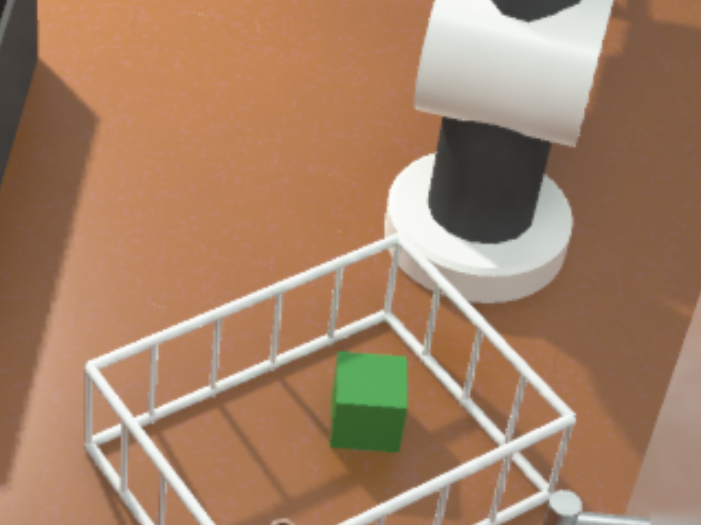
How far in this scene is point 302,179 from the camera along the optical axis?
4.726 ft

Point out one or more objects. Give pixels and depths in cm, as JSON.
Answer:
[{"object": "cube", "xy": [368, 403], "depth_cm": 122.7}]

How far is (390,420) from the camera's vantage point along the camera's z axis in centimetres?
123.6

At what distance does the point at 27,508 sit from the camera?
1.195 metres

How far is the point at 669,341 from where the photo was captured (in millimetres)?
1359

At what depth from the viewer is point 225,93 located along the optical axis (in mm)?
1502

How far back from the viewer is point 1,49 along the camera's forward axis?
133.5 centimetres
